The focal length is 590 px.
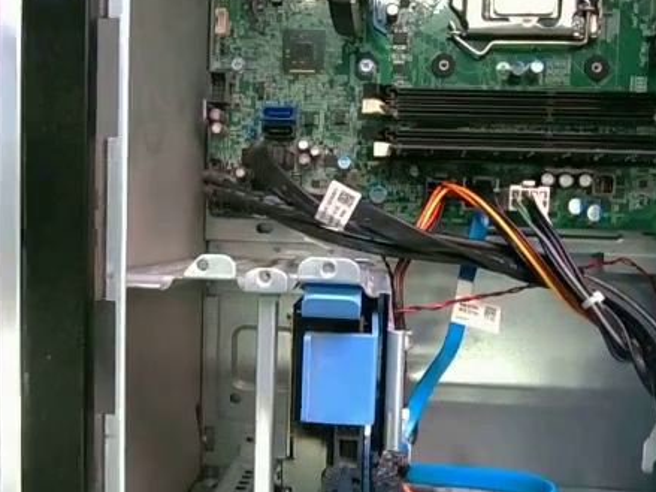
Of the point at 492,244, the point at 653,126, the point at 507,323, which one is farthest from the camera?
the point at 507,323

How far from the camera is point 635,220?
294mm

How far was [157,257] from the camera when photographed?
24.2cm

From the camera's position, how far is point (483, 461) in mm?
321

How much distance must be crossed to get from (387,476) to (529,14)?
0.234 m

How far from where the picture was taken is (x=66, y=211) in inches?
6.09

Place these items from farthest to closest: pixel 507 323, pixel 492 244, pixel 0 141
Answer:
pixel 0 141
pixel 507 323
pixel 492 244

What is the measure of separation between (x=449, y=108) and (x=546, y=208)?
0.067m

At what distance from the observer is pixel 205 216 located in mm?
311

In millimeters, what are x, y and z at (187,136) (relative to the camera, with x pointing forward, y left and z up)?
(278, 66, 51)

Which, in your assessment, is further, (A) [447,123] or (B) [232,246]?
(B) [232,246]

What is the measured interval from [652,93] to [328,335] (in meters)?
0.219

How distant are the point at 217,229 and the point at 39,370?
16.4 centimetres

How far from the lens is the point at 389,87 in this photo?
0.286 metres

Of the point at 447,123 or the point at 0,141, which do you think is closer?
the point at 447,123

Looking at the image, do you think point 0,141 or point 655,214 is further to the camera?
point 0,141

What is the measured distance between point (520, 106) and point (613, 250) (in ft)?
0.290

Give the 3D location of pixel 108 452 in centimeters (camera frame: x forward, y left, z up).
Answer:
(16.3, 6.2, -5.8)

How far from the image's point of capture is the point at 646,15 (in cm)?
29.0

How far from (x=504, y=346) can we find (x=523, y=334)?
1.2 cm

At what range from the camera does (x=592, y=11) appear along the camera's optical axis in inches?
11.41

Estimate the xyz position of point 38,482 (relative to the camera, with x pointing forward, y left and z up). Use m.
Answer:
(0.158, 0.079, -0.065)

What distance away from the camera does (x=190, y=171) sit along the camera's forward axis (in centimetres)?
28.4
